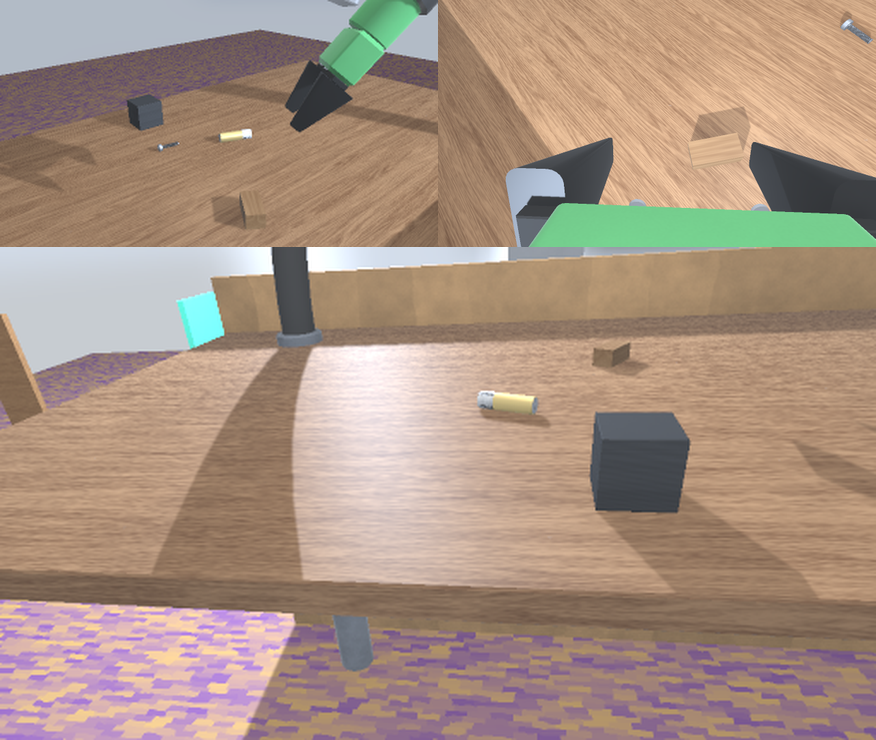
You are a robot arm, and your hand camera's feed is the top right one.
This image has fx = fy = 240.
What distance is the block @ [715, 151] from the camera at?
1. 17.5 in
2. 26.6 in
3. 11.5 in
3
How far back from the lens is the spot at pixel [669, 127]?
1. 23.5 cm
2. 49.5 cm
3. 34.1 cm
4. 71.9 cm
3
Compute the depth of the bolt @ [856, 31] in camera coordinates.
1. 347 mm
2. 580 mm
1
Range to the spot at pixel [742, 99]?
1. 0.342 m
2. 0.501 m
1
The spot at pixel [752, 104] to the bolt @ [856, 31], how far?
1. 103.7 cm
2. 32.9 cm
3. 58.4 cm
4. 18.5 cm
4
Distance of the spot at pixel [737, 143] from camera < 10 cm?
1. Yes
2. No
2
